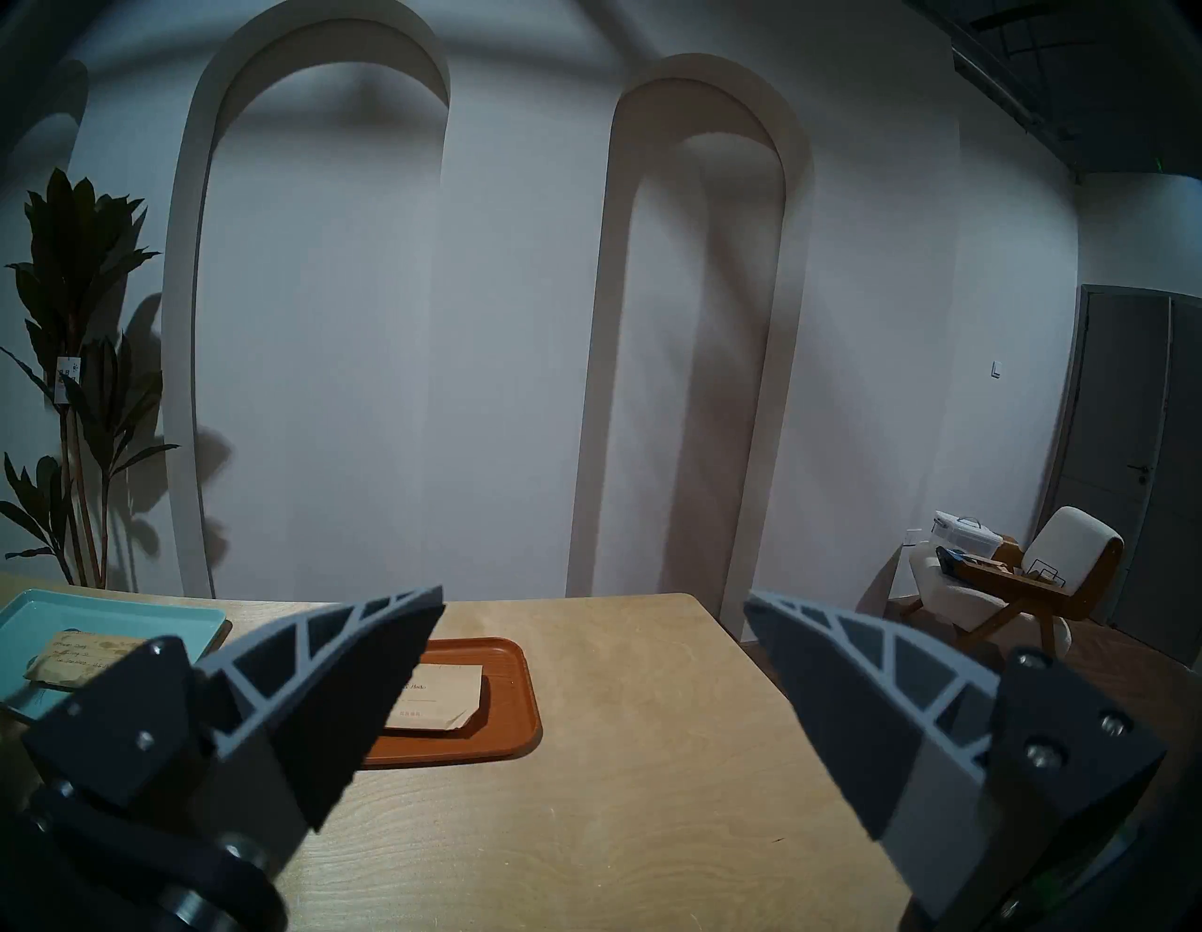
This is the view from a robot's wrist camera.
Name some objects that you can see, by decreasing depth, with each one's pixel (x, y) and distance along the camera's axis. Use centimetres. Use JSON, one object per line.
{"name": "white plastic box", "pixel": [967, 535], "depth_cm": 179.2}
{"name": "orange tray", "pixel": [506, 723], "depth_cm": 42.1}
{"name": "beige paper envelope", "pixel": [436, 697], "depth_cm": 41.1}

